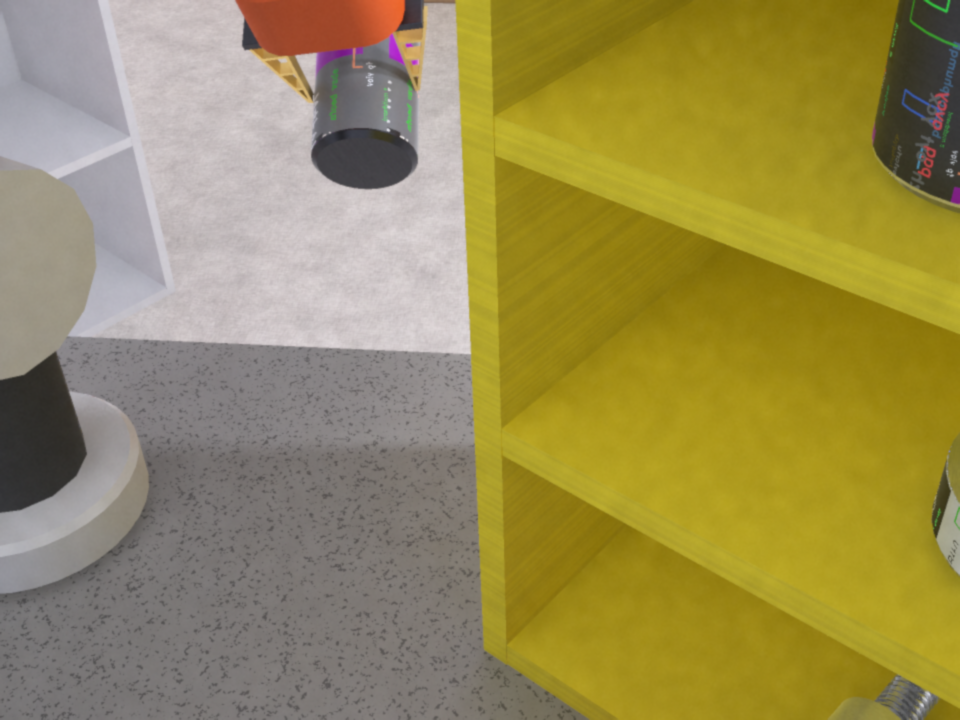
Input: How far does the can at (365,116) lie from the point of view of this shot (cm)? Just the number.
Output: 78.7
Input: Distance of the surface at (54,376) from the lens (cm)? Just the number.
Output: 60.5
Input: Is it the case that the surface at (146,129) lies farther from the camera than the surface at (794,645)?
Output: yes
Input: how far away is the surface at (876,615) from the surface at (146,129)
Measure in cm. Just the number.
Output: 219.1
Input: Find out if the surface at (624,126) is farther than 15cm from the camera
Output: yes
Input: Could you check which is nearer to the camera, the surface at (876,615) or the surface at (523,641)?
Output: surface at (876,615)
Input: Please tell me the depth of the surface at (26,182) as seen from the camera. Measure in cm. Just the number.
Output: 52.5
